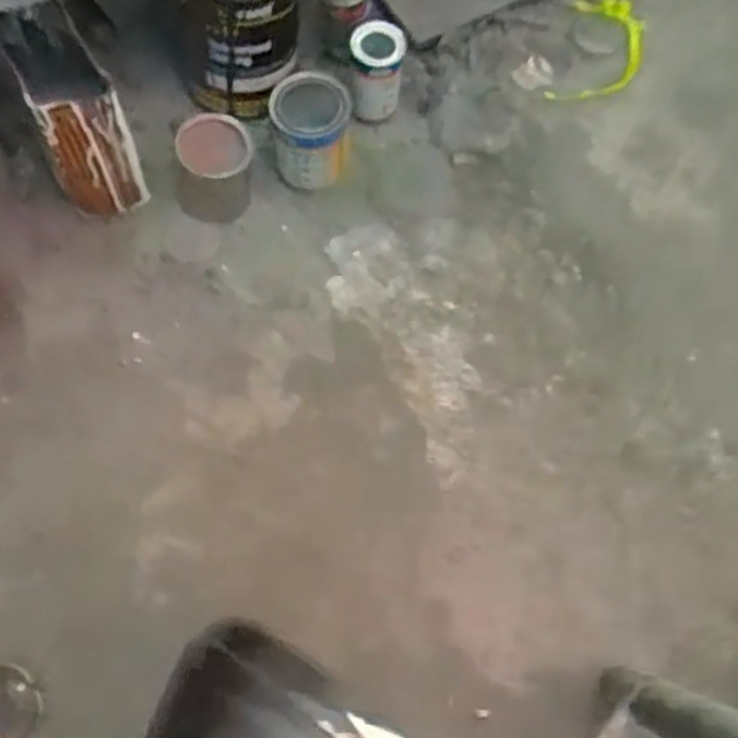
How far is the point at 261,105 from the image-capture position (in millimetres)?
1097

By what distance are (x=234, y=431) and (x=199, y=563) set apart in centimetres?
16.7

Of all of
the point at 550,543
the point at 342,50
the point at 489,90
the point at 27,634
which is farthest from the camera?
the point at 489,90

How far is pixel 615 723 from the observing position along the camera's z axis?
0.761 metres

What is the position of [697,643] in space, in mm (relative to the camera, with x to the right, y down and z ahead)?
(380, 318, 940)

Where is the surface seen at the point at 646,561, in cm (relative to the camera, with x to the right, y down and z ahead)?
(34.2, 23.7, 99.4)

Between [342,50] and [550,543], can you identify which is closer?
[550,543]

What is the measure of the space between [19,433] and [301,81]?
1.934 feet

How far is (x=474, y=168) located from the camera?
45.78 inches

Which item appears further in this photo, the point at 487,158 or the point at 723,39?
the point at 723,39

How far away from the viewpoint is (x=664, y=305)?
113.7 centimetres

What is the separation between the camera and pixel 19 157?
43.28 inches

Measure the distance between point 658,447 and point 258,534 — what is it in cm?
53.4

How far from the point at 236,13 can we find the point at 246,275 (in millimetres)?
326

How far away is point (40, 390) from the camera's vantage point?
39.96 inches

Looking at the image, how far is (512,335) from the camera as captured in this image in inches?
42.35

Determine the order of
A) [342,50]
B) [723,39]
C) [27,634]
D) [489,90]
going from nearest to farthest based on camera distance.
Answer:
1. [27,634]
2. [342,50]
3. [489,90]
4. [723,39]

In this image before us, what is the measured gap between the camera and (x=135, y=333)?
1037mm

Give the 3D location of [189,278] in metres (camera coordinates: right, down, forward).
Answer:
(-0.240, -0.120, 1.049)

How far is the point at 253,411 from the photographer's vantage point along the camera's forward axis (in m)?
1.005

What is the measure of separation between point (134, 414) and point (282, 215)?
33.5 centimetres

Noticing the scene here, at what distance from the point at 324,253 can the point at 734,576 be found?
0.657 metres

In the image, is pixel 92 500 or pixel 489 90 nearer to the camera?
pixel 92 500
